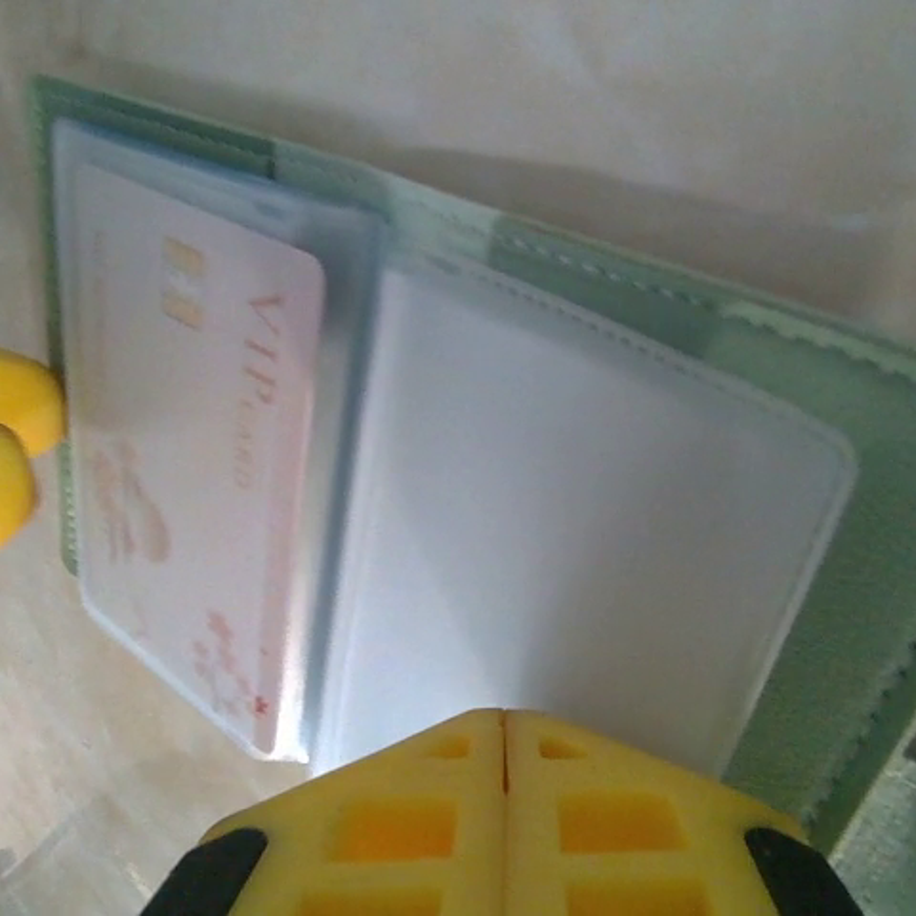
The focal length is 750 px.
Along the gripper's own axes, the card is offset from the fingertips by 0.045 meters left, 0.027 meters up and 0.035 meters forward.
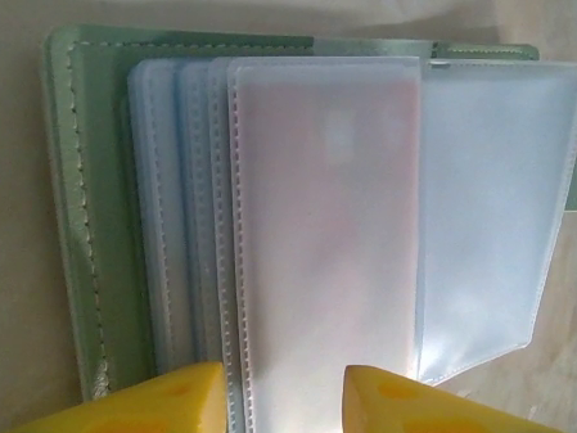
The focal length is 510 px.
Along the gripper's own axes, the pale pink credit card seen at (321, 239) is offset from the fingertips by 0.007 meters right, 0.021 meters up and 0.019 meters forward.
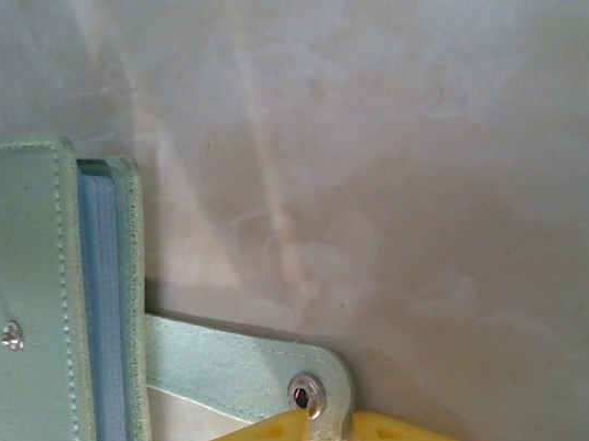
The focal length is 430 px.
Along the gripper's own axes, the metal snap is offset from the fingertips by 0.006 meters left, 0.006 meters up and 0.005 meters forward.
